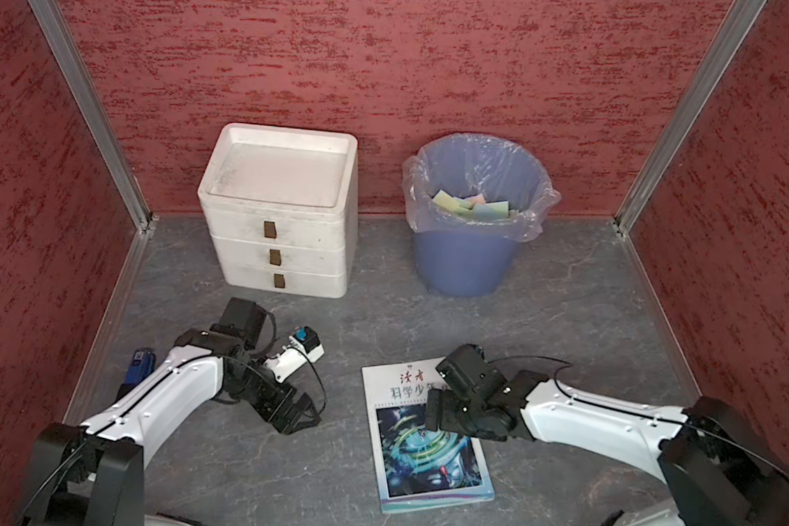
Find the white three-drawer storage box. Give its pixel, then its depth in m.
(279, 203), 0.916 m
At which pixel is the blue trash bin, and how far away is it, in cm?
(464, 257), 98.3 cm
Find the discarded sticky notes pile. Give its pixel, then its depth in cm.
(474, 205), 106.6 cm
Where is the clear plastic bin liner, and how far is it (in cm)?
(463, 182), 106.3 cm
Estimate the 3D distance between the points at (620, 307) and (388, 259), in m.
0.506
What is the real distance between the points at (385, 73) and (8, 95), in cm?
63.5
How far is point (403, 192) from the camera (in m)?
0.935
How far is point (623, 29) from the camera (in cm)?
91.0
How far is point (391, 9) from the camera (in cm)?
88.0
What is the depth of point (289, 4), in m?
0.874
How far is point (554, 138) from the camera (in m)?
1.095
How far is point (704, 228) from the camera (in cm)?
99.5
